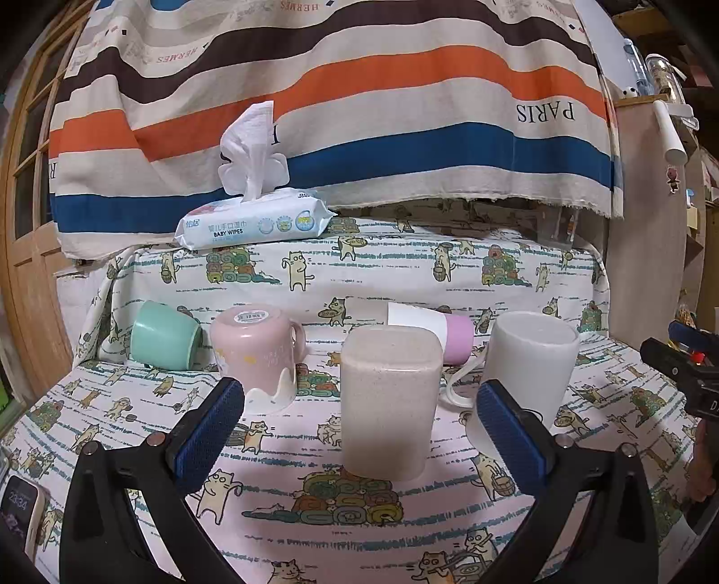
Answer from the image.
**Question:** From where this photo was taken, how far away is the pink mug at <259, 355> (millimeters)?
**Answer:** It's 229 millimetres away.

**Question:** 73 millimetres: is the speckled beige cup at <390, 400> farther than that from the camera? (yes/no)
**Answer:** Yes.

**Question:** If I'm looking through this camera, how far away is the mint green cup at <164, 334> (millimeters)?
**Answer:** Its depth is about 296 millimetres.

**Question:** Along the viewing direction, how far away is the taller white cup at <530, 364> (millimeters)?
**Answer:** 156 millimetres.

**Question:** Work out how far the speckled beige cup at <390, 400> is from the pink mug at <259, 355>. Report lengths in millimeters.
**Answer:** About 130 millimetres.

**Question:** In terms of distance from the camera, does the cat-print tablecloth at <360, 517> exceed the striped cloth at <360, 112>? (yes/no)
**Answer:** No.

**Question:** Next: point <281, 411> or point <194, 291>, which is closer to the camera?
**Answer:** Point <281, 411>, it seems.

